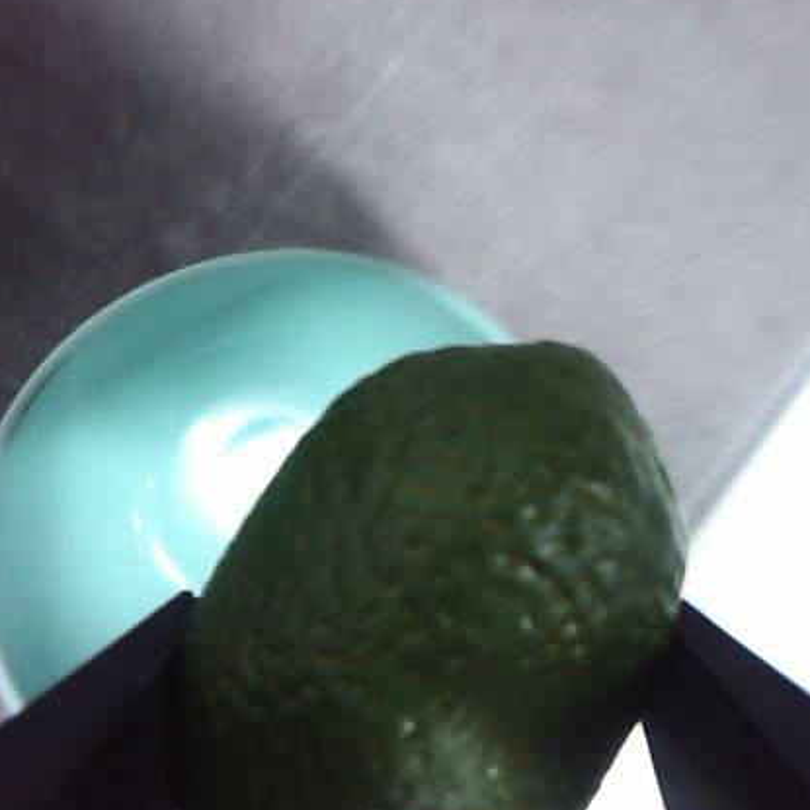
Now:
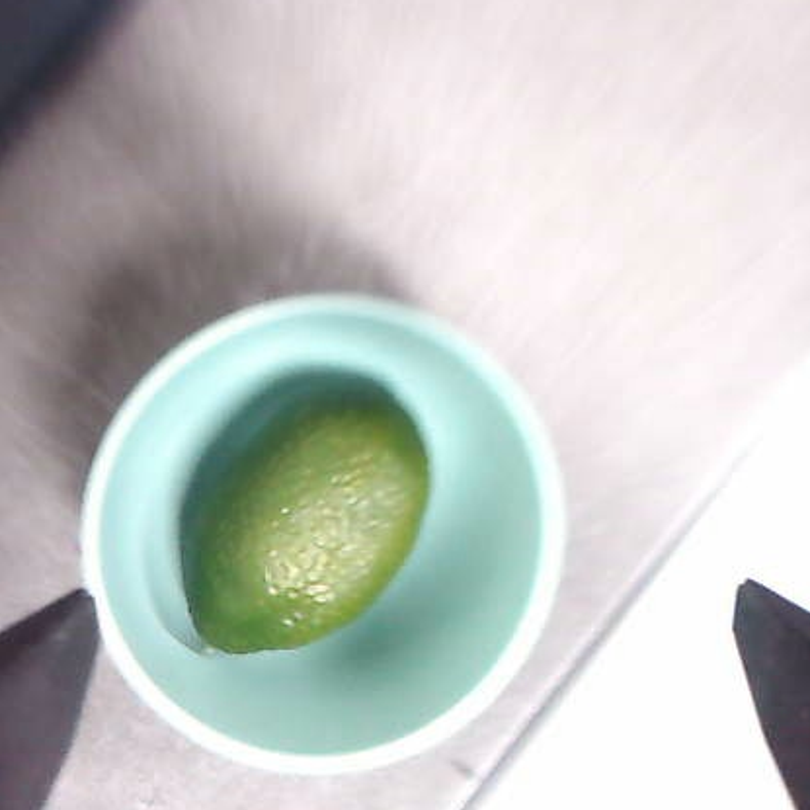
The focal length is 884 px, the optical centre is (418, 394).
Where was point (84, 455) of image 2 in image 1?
out of view
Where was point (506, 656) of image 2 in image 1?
hidden
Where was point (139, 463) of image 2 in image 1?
[40, 467]
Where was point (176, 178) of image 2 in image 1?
[71, 86]
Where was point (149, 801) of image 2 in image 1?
out of view
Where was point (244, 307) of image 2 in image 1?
[172, 251]
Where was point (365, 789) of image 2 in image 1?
hidden
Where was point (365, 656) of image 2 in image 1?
hidden
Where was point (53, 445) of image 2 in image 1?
out of view
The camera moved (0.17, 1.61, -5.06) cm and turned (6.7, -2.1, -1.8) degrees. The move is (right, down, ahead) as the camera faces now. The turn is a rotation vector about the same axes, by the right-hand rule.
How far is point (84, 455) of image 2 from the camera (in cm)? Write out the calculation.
Same point in image 1: out of view, so can't triangulate
Depth ≈ 27.0 cm
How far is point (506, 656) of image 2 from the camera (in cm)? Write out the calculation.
Same point in image 1: hidden, so can't triangulate
Depth ≈ 23.7 cm
